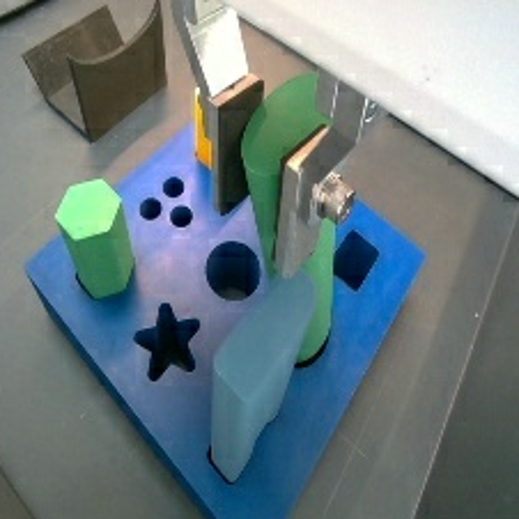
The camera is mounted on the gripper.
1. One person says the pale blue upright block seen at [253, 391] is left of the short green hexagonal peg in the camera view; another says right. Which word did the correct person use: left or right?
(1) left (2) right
(2) right
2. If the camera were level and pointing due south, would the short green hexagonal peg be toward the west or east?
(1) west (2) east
(2) east
